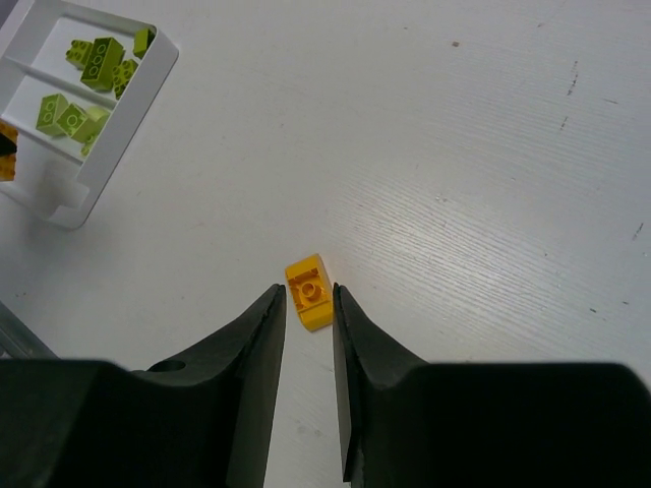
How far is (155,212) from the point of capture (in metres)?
0.448

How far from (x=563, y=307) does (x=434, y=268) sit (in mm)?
99

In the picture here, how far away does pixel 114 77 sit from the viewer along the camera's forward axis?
49.0cm

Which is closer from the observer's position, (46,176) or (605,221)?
(605,221)

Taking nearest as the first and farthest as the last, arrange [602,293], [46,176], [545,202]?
1. [602,293]
2. [545,202]
3. [46,176]

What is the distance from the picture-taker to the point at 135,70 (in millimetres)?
489

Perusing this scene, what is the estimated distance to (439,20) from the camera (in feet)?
1.284

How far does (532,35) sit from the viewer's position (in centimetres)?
35.8

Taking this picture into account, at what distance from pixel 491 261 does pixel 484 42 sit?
0.211m

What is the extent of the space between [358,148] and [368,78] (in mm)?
78

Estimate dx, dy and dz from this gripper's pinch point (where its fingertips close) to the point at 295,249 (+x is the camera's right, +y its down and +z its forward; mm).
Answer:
(-23, -17, 233)

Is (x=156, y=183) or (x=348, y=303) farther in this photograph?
(x=156, y=183)

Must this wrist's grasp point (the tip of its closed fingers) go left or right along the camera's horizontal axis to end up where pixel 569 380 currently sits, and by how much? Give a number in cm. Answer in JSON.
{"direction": "right", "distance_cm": 2.7}

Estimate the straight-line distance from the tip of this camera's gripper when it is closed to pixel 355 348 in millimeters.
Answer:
63

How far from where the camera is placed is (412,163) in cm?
36.5

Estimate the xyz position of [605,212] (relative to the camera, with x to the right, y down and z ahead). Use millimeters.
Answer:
(217, -29, 306)

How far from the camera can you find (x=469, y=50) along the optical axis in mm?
374

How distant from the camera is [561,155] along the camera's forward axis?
326 millimetres

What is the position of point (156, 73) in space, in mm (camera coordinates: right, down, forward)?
(-206, -214, 479)

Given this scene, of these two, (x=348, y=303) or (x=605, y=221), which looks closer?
(x=348, y=303)

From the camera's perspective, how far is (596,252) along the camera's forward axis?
0.988ft

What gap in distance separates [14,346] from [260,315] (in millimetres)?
516

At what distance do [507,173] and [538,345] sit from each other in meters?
0.142

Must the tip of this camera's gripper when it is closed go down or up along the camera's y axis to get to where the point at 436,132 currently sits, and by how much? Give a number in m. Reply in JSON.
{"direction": "up", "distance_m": 0.124}

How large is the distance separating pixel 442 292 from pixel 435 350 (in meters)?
0.048

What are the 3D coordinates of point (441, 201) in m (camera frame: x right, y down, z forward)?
(0.102, -0.042, 0.348)

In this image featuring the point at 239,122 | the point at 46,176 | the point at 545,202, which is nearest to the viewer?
the point at 545,202
